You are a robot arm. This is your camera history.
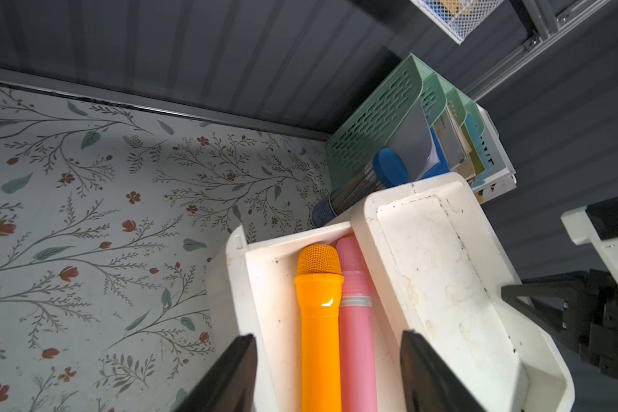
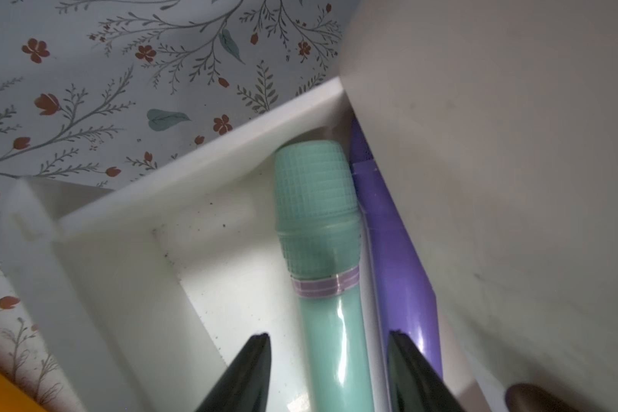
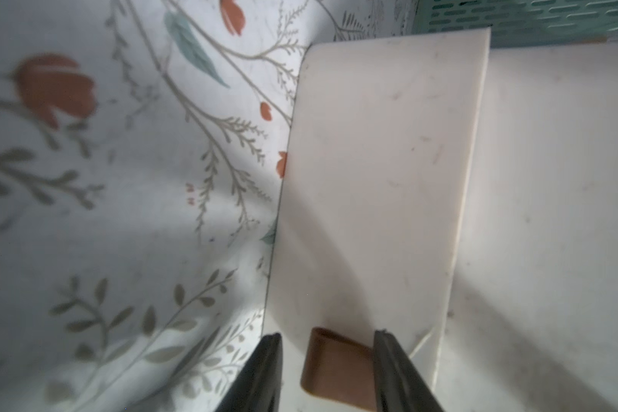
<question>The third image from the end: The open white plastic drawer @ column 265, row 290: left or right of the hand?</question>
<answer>With respect to the fingers, the open white plastic drawer @ column 265, row 290 is located on the left.</answer>
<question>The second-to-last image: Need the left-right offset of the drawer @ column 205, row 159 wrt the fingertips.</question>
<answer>The sideways correction needed to align the end effector with the drawer @ column 205, row 159 is 40 millimeters to the left.</answer>
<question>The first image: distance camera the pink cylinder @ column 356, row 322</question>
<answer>The range from the camera to the pink cylinder @ column 356, row 322 is 250 millimeters.</answer>
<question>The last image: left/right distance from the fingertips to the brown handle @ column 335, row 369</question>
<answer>Measured left/right from the fingertips, the brown handle @ column 335, row 369 sits 4 millimeters to the right.</answer>
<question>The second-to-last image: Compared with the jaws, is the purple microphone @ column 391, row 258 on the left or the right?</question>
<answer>With respect to the fingers, the purple microphone @ column 391, row 258 is located on the right.</answer>
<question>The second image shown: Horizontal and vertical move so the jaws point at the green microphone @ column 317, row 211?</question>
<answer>Lining up the fingers on the green microphone @ column 317, row 211 means moving them 4 millimeters to the left and 30 millimeters up.</answer>
